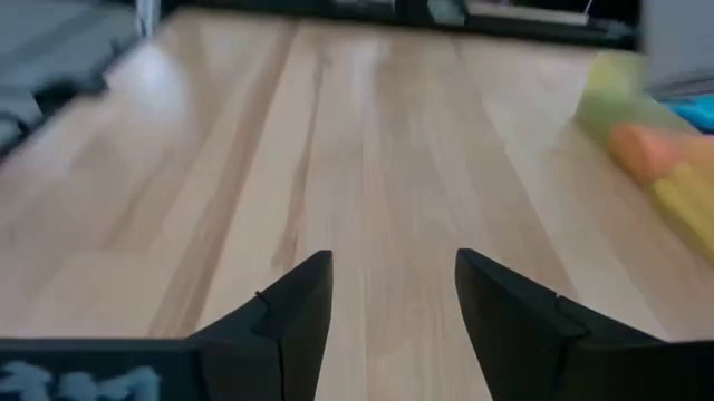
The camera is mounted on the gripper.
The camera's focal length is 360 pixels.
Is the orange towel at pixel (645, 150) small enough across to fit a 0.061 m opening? Yes.
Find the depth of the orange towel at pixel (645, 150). Around 31.0 cm.
